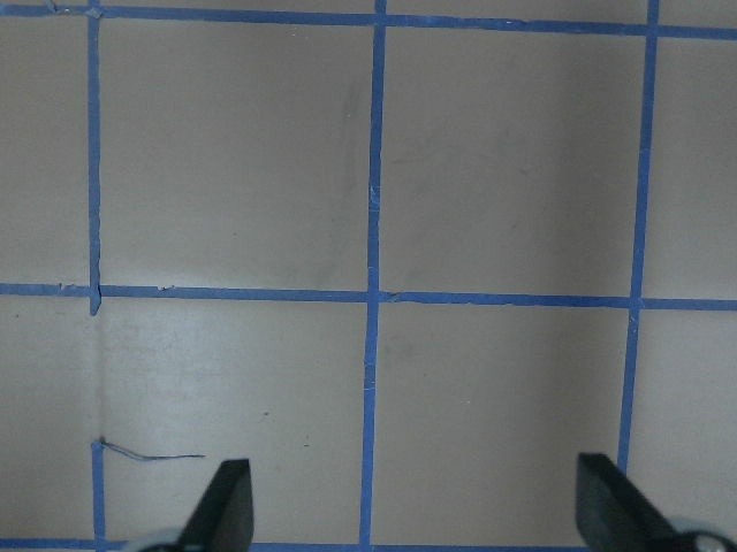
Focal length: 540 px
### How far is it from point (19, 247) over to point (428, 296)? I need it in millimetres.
They're about 363 mm apart.

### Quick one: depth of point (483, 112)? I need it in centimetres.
About 46.4 cm from the camera.

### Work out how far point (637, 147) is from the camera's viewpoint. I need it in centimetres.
I'd estimate 47.1 cm.

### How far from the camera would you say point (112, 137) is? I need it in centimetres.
It's about 46.0 cm away.

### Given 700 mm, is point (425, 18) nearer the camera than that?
yes

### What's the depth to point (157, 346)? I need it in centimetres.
It's about 47.9 cm away.

